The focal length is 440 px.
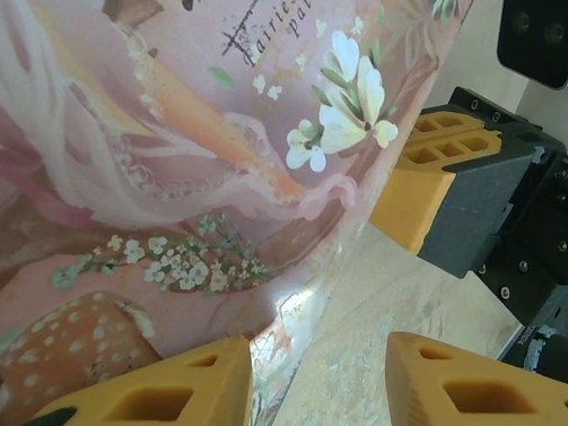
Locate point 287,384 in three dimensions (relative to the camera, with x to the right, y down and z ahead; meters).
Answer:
(0.001, 0.041, 0.108)

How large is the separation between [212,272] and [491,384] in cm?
5.3

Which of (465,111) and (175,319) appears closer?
(175,319)

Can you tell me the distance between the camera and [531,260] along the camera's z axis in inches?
6.73

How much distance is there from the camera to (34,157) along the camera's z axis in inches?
2.65

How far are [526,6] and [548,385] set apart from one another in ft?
0.52

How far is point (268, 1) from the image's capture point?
0.286ft

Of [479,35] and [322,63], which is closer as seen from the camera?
[322,63]

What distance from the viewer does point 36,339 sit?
0.236 feet

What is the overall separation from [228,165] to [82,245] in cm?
2.9

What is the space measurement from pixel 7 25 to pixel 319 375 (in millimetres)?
217

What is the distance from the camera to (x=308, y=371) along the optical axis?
23.3 centimetres

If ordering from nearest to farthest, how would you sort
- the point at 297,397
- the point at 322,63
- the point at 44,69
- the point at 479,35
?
1. the point at 44,69
2. the point at 322,63
3. the point at 297,397
4. the point at 479,35

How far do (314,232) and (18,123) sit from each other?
6.2 cm

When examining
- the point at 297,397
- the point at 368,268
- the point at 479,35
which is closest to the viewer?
the point at 297,397

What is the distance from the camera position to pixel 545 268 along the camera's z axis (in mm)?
168

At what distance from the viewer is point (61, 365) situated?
0.245 ft

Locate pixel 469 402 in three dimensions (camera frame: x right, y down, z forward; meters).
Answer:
(0.031, 0.031, 0.072)

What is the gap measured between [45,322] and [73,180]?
0.02 meters

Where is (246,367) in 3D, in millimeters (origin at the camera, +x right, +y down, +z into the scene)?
(-7, 31, 91)

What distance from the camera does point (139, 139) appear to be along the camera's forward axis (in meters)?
0.08

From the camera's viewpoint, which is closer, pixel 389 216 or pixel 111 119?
pixel 111 119

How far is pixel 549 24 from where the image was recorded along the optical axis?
0.519 ft
